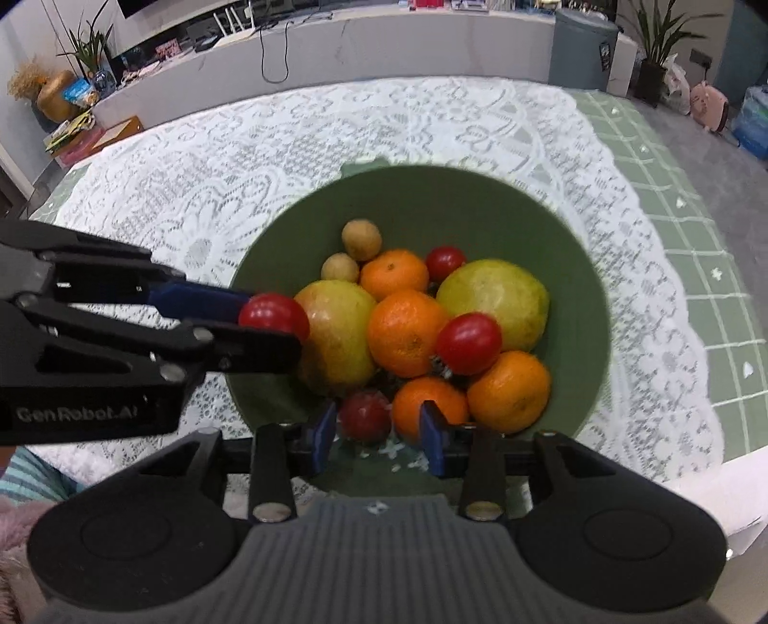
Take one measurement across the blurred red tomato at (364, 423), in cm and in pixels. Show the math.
True size: about 3.1 cm
Edges: (364, 390), (364, 445)
Size in pixels = 445 - 390 = 55 px
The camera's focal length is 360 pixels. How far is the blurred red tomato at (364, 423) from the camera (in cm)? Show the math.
Distance from the camera = focal length * true size / size in pixels = 360 * 3.1 / 55 = 20.3 cm
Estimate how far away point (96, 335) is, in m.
0.080
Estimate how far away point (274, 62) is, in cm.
122.9
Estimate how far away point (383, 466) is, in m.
0.201
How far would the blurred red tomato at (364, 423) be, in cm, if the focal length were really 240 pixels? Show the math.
Distance from the camera = focal length * true size / size in pixels = 240 * 3.1 / 55 = 13.5 cm
